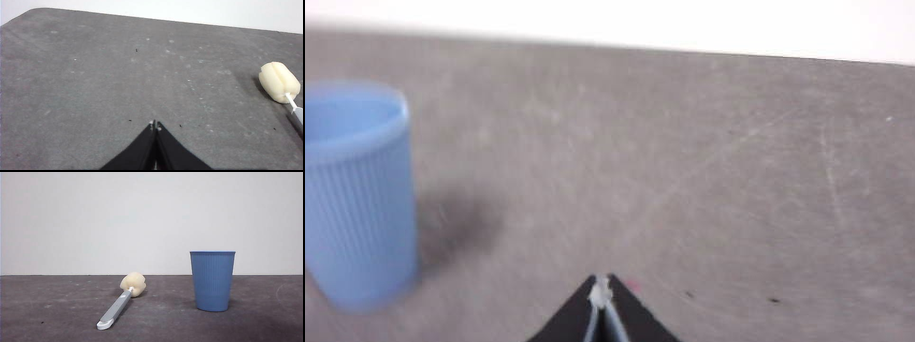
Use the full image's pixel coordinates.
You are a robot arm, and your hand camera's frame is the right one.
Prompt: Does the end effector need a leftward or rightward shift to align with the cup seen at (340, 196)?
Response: Left!

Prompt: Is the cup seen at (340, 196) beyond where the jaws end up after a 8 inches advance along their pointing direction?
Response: No.

